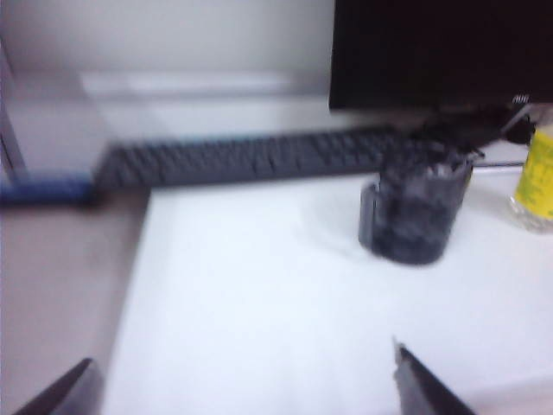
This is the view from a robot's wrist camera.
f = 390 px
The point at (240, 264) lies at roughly 36.5cm from the camera.
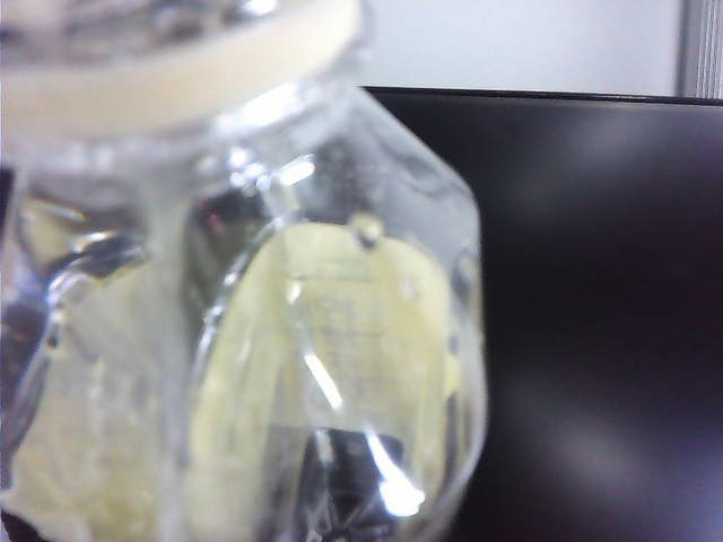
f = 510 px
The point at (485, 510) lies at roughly 21.5cm from the camera.
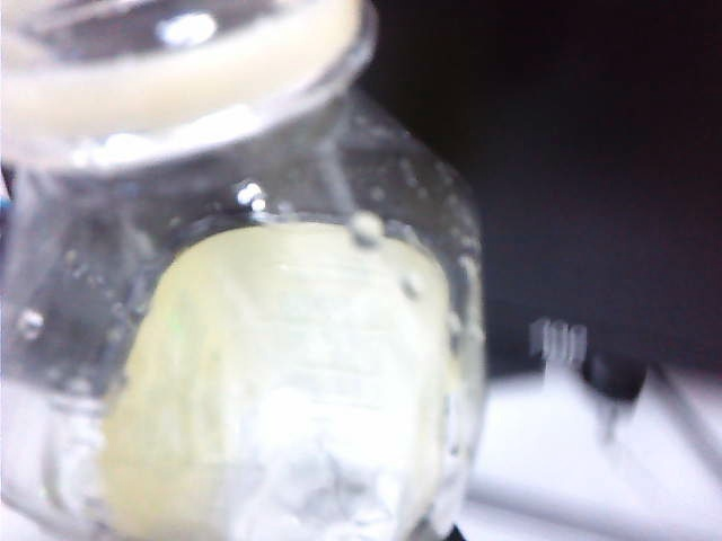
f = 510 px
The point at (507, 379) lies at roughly 30.9cm from the camera.
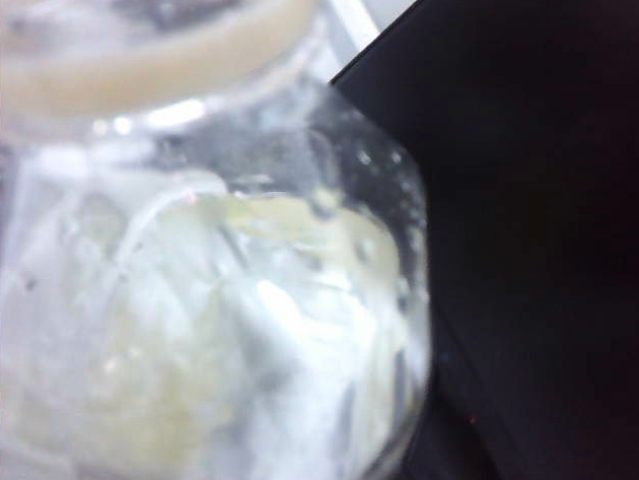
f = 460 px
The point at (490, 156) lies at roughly 21.7cm from the camera.
